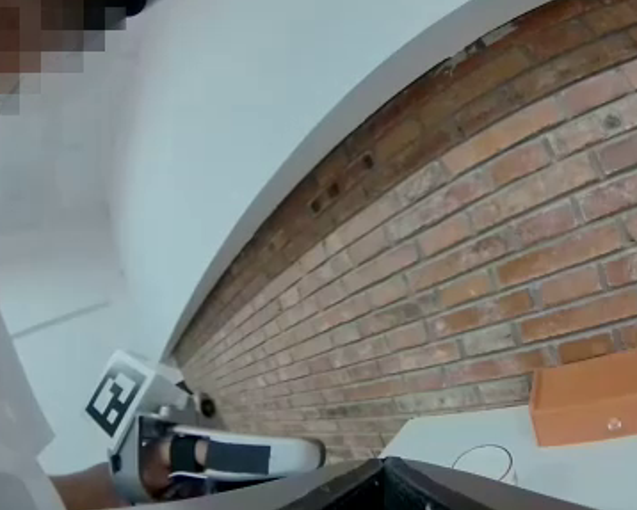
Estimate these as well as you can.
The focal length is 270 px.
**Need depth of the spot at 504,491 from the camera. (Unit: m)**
0.048

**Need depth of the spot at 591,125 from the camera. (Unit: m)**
0.297

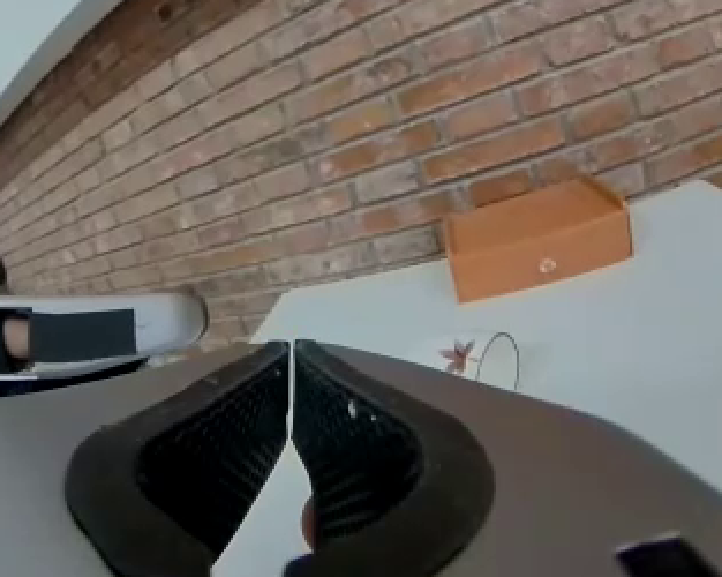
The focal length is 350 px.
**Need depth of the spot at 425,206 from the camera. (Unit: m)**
0.587

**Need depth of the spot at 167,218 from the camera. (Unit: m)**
0.708

